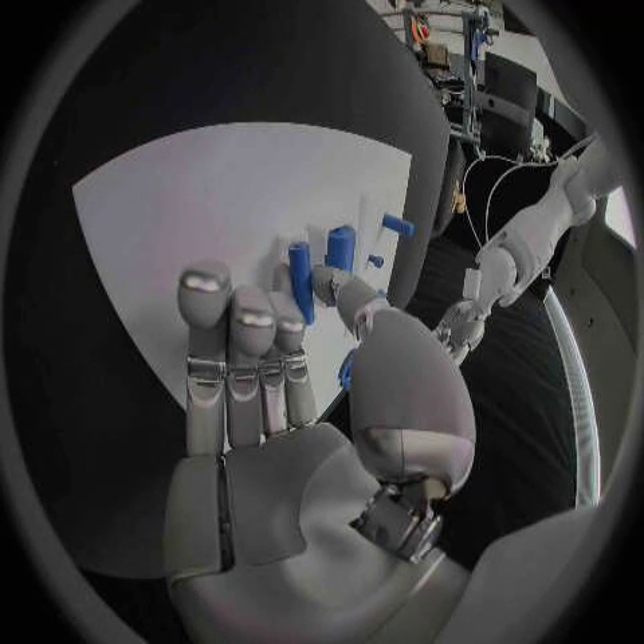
Question: Please report the distance between the lens and point (373, 192).
Answer: about 184 mm

Question: Give me the range from the camera to point (434, 310).
Answer: about 1306 mm

Question: Where along the depth axis is point (393, 293), counting from the camera?
Answer: about 433 mm

